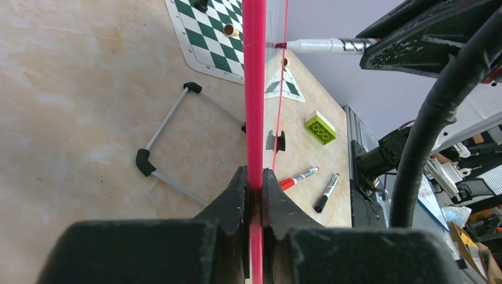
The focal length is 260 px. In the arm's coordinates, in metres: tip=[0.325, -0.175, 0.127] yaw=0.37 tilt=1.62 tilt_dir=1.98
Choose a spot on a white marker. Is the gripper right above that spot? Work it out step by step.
White marker: pixel (330, 45)
Spot straight below the gripper: (168, 239)
Gap right in the image ≈ 0.007 m
Gap up in the image ≈ 0.064 m
Image right, in the arm's axes = (cos(yaw), sin(yaw)) = (cos(0.37), sin(0.37)) = (0.932, 0.362)
Image up, in the arm's axes = (-sin(yaw), cos(yaw)) = (-0.362, 0.932)
Move = gap right × image right + gap up × image up = 0.007 × (0.932, 0.362) + 0.064 × (-0.362, 0.932) = (-0.017, 0.062) m
New position = tip + move = (0.325, -0.175) + (-0.017, 0.062) = (0.308, -0.113) m
Distance to move = √((-0.017)² + 0.062²) = 0.064 m
Lined up (within 0.02 m)? 0.064 ≥ 0.02, so no
